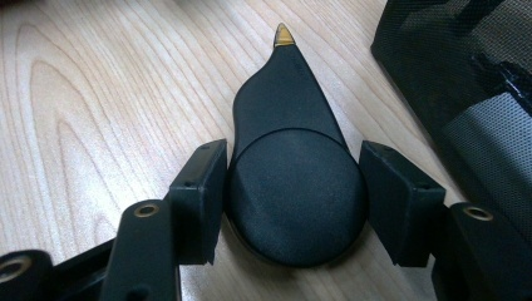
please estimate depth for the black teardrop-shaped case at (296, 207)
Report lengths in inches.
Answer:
about 3.2 inches
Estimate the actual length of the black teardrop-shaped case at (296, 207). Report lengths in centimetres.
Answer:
about 6.4 centimetres
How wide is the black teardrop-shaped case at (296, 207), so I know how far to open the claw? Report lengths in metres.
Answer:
about 0.040 metres
